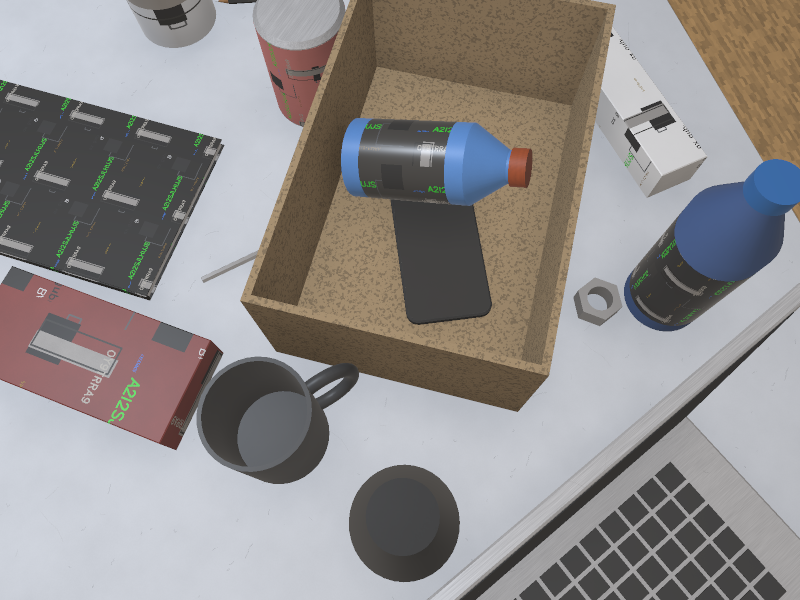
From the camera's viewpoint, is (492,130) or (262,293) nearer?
(262,293)

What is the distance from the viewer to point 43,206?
0.562 meters

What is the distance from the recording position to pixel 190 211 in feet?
1.865

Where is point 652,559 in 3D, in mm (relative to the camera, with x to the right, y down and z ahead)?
(179, 184, 453)

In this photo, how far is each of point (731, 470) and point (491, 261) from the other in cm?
24.2

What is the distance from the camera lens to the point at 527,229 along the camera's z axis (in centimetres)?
55.6

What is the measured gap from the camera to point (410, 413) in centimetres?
50.5

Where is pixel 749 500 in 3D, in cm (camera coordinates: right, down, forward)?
(25.5, 14.6, 46.7)

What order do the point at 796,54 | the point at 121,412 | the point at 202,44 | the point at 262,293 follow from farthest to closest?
the point at 796,54 → the point at 202,44 → the point at 121,412 → the point at 262,293

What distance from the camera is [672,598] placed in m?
0.445

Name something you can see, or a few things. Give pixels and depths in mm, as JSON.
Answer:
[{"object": "box", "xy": [644, 124], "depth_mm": 550}]

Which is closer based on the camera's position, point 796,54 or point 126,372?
point 126,372

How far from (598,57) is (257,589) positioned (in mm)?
463

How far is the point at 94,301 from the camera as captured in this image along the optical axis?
501 mm

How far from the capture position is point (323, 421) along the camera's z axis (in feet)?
1.536

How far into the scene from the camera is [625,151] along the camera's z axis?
1.867 feet

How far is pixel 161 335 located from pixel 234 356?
0.198 feet

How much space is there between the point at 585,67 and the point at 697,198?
191 millimetres
